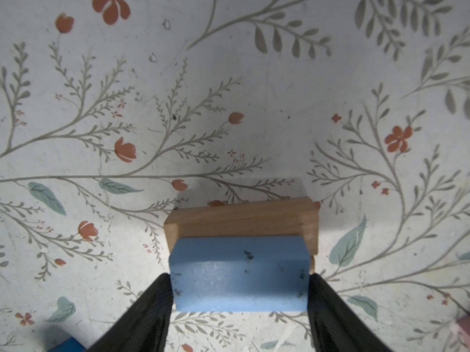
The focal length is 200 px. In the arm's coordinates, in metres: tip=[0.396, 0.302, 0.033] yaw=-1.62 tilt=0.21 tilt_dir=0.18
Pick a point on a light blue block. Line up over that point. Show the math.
Light blue block: pixel (239, 274)
Going straight down, the gripper lands at: (238, 284)
Offset right in the image ~ 0.000 m
Offset up in the image ~ 0.011 m
Image right, in the arm's axes = (cos(yaw), sin(yaw)) = (cos(-1.62), sin(-1.62)) = (-0.049, -0.999)
Image up, in the arm's axes = (-sin(yaw), cos(yaw)) = (0.999, -0.049)
Move = offset right * image right + offset up * image up = 0.000 * (-0.049, -0.999) + 0.011 * (0.999, -0.049) = (0.011, -0.001) m
Target = tip + move = (0.396, 0.302) + (0.011, -0.001) = (0.407, 0.301) m
Length of the move = sqrt(0.011**2 + (-0.001)**2) = 0.011 m
Lined up to begin with (within 0.02 m)? 0.011 < 0.02, so yes
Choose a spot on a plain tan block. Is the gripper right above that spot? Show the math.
Plain tan block: pixel (240, 219)
Going straight down, the gripper lands at: (238, 284)
Offset right in the image ~ 0.001 m
Offset up in the image ~ 0.028 m
Image right, in the arm's axes = (cos(yaw), sin(yaw)) = (cos(-1.62), sin(-1.62)) = (-0.049, -0.999)
Image up, in the arm's axes = (-sin(yaw), cos(yaw)) = (0.999, -0.049)
Move = offset right * image right + offset up * image up = 0.001 * (-0.049, -0.999) + 0.028 * (0.999, -0.049) = (0.028, -0.002) m
Target = tip + move = (0.396, 0.302) + (0.028, -0.002) = (0.424, 0.300) m
Length of the move = sqrt(0.028**2 + (-0.002)**2) = 0.028 m
Lined up (within 0.02 m)? 0.028 >= 0.02, so no
